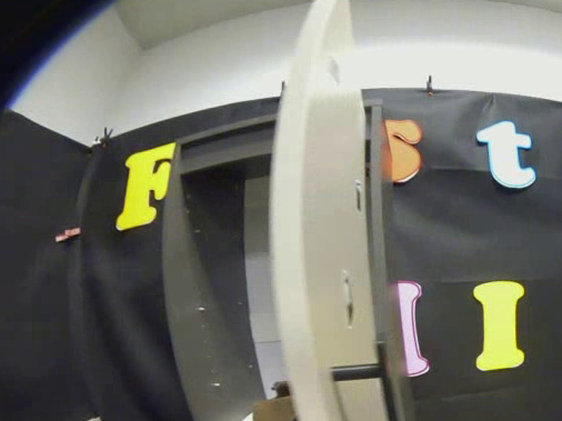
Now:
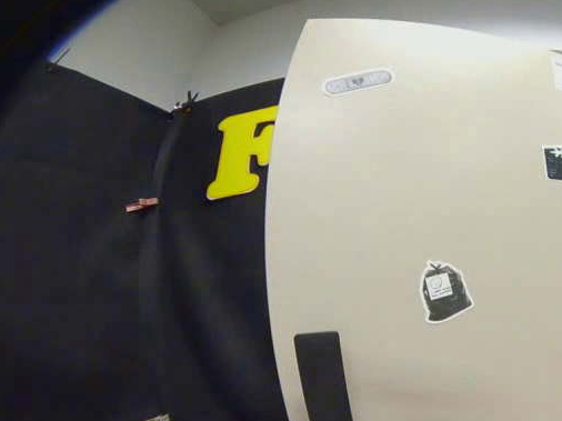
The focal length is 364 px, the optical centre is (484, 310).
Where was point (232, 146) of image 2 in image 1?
[136, 181]
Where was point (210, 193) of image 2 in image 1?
[119, 225]
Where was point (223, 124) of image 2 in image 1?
[130, 161]
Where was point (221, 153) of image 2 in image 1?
[127, 188]
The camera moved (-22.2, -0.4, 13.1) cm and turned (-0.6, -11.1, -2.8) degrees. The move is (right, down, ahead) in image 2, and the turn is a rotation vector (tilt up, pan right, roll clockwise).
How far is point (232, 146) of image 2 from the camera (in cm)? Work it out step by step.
Same point in image 1: (136, 181)
Lens distortion: too large to triangulate
Depth: about 69.2 cm
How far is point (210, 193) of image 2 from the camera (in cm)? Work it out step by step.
Same point in image 1: (119, 225)
Lens distortion: too large to triangulate
Depth: about 69.7 cm
